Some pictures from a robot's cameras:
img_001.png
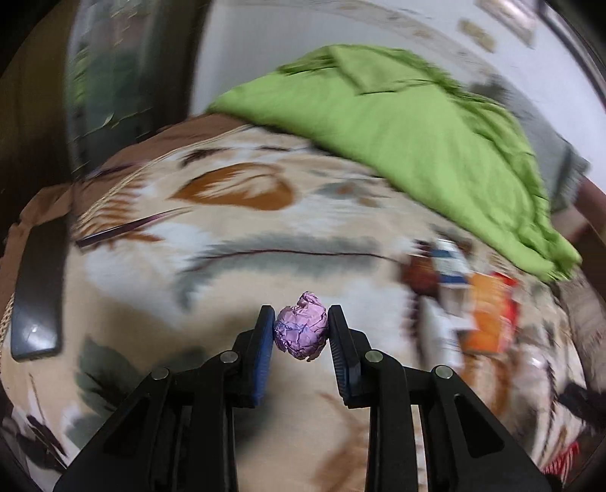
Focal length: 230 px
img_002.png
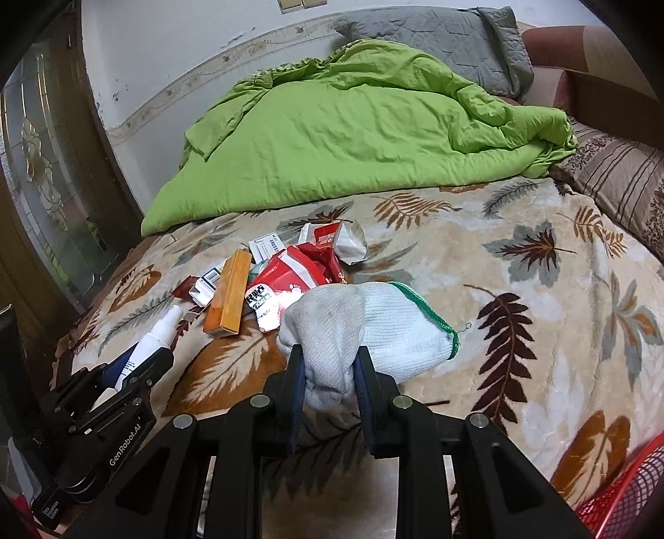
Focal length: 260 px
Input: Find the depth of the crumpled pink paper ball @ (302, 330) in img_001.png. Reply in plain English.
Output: The camera is 4.1 inches from the crumpled pink paper ball @ (302, 330) in img_001.png.
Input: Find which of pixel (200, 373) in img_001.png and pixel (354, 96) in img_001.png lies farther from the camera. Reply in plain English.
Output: The more distant is pixel (354, 96) in img_001.png.
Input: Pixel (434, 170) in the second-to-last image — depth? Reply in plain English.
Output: 17.9 inches, roughly.
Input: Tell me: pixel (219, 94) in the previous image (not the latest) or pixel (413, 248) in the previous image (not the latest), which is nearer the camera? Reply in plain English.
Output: I'd say pixel (413, 248) in the previous image (not the latest).
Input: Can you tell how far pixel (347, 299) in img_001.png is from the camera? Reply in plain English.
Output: 8.2 inches.
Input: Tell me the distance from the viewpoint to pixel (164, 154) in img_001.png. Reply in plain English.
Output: Estimated at 12.0 inches.
